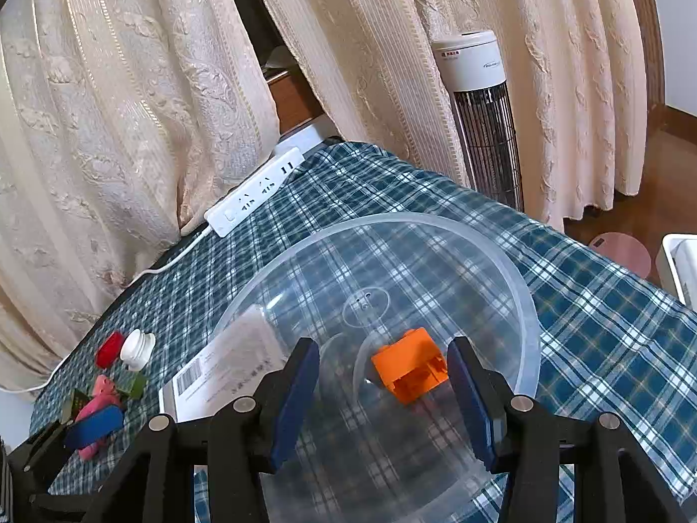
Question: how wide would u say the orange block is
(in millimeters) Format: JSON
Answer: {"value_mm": 31}

